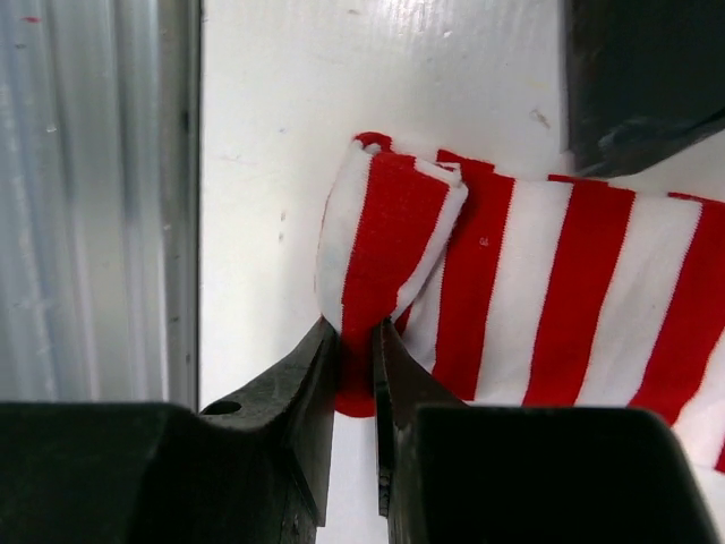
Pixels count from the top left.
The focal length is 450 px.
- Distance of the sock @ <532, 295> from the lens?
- 13 cm
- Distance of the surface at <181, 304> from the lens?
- 19 cm
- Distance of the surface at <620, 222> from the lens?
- 12 cm
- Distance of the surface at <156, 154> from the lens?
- 16 cm
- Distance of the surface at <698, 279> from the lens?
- 12 cm
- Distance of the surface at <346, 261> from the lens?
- 12 cm
